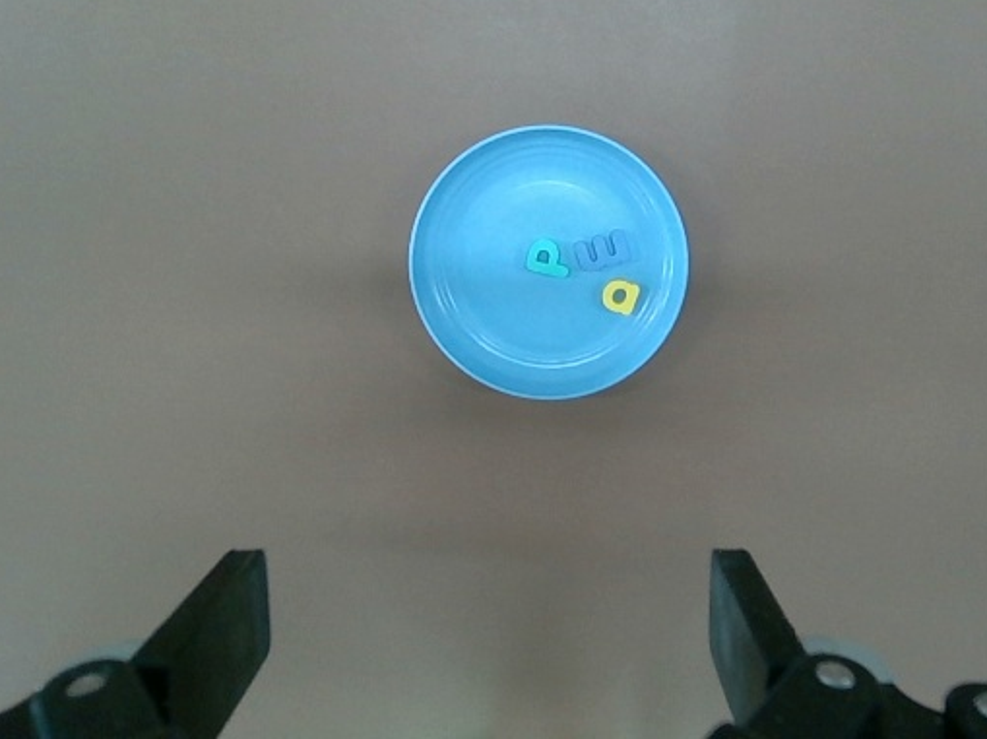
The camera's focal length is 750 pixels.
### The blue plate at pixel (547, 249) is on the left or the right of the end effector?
right

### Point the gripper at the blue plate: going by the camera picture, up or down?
up

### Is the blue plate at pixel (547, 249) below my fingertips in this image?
no

